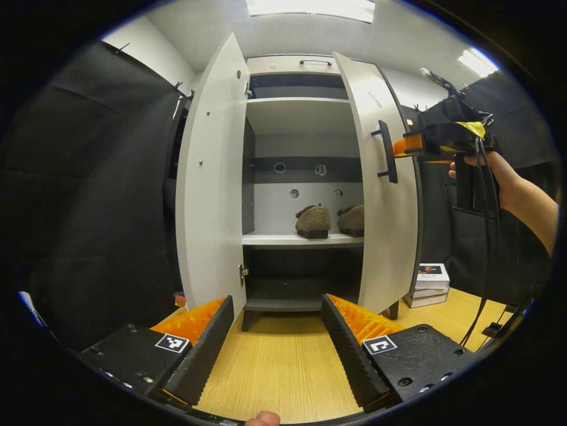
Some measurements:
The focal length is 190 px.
- I want the depth gap: how far behind pixel (370, 234) is pixel (393, 99)?
(a) 6.8 cm
(b) 12.9 cm
(c) 3.6 cm
- b
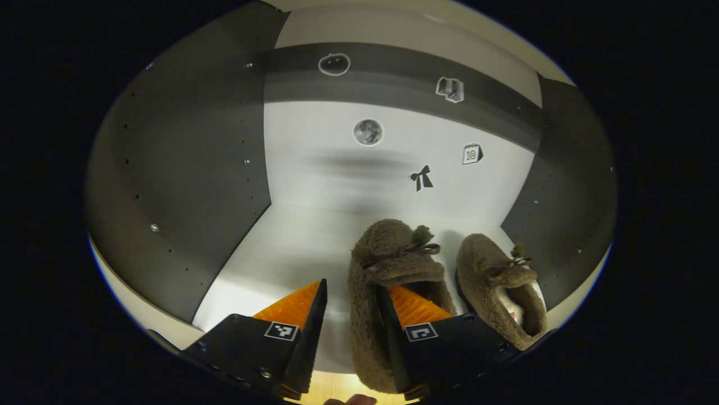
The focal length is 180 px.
- I want the depth gap: how far behind pixel (404, 301) is pixel (322, 138)?
(a) 8.6 cm
(b) 14.3 cm
- b
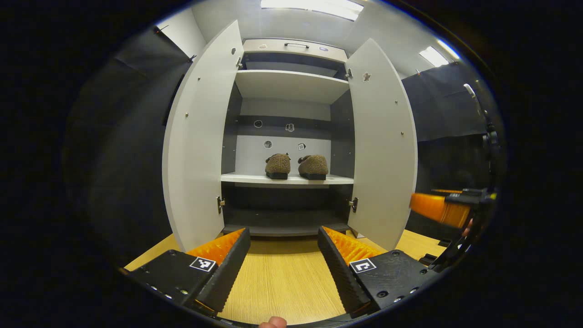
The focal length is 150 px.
- I want the depth gap: how far behind pixel (250, 265) is pixel (241, 189)?
(a) 29.4 cm
(b) 13.8 cm
- a
